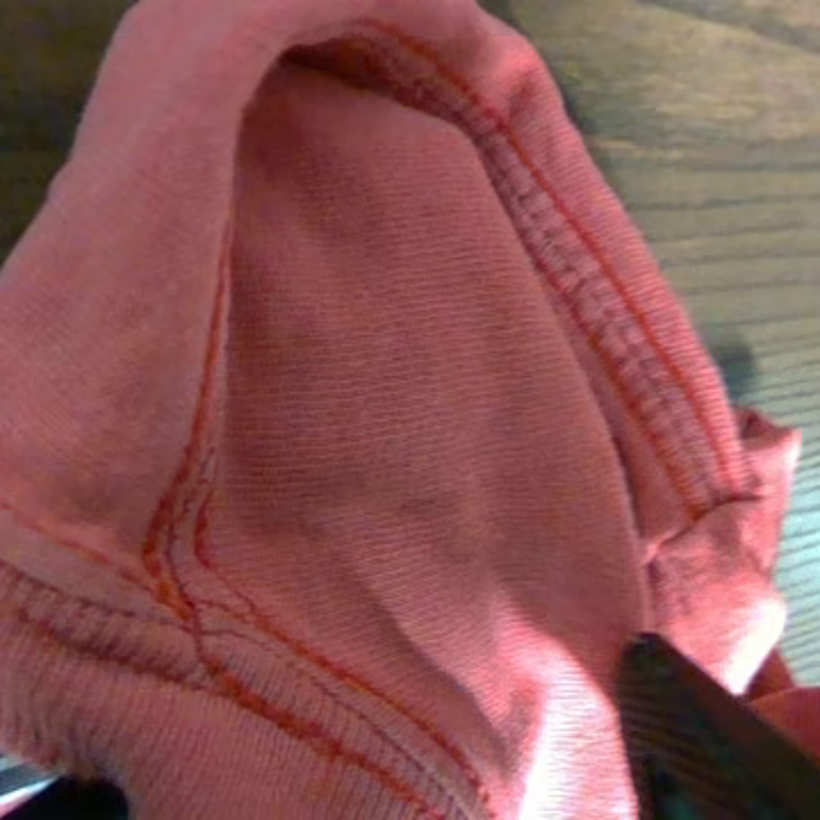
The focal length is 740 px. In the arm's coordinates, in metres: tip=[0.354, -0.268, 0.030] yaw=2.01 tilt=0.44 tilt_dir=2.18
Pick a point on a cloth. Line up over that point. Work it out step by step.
Cloth: pixel (329, 456)
Where the gripper would land: (436, 673)
Gap right in the picture ≈ -0.008 m
Gap up in the picture ≈ 0.026 m
Picture right, in the arm's axes = (cos(yaw), sin(yaw)) = (cos(2.01), sin(2.01)) = (-0.425, 0.905)
Picture up, in the arm's axes = (-sin(yaw), cos(yaw)) = (-0.905, -0.425)
Move = gap right · picture right + gap up · picture up = -0.008 · (-0.425, 0.905) + 0.026 · (-0.905, -0.425) = (-0.020, -0.018) m
Target = tip + move = (0.354, -0.268) + (-0.020, -0.018) = (0.334, -0.286) m
Length of the move = √((-0.020)² + (-0.018)²) = 0.027 m
Already lined up (within 0.02 m)? 0.027 ≥ 0.02, so no
